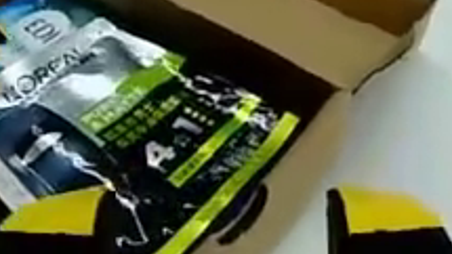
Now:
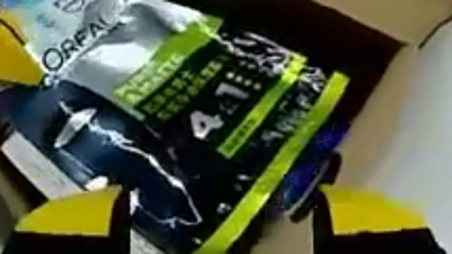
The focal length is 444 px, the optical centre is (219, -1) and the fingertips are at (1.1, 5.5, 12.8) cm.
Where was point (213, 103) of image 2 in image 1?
[168, 135]
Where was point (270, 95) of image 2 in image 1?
[221, 132]
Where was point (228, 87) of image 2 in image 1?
[184, 121]
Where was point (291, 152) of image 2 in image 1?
[234, 185]
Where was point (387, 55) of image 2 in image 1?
[322, 99]
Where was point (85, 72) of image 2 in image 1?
[55, 97]
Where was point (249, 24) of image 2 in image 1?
[209, 64]
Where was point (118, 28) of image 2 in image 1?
[89, 59]
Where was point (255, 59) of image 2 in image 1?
[212, 97]
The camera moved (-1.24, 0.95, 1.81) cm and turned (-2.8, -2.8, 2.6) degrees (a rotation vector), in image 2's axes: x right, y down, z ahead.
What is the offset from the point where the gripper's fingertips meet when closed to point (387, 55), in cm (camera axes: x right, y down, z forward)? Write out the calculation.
Match in image 1: (322, 99)
Lens distortion: too large to triangulate
Estimated depth ≈ 18.2 cm
Right of the camera ≈ 7.3 cm
Down from the camera ≈ 2.5 cm
From the fingertips = (right, down, depth) − fingertips = (7.3, 2.5, 18.2) − (1.1, 5.5, 12.8) = (6.2, -3.0, 5.4) cm
Would closing now pinch that exact spot? no
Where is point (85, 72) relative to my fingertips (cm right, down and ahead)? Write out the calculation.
Match in image 1: (55, 97)
Lens distortion: too large to triangulate
Estimated depth ≈ 22.0 cm
Right of the camera ≈ -6.9 cm
Down from the camera ≈ 3.8 cm
From the fingertips = (right, down, depth) − fingertips = (-6.9, 3.8, 22.0) − (1.1, 5.5, 12.8) = (-8.0, -1.7, 9.2) cm
Would closing now pinch that exact spot? no
